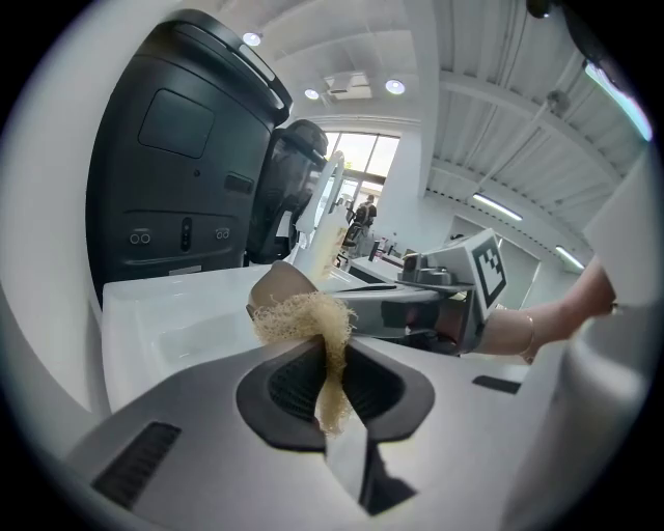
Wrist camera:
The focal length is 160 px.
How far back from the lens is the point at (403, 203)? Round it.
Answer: Around 412 centimeters.
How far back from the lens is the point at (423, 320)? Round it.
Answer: Around 11 centimeters.
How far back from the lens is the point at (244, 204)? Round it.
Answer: Around 47 centimeters.
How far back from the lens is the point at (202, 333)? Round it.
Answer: Around 19 centimeters.
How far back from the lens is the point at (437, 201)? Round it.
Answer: Around 376 centimeters.
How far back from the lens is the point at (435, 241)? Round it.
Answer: Around 388 centimeters.
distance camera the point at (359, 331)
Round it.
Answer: Around 11 centimeters.
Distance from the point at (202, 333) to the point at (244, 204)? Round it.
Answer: Around 42 centimeters.
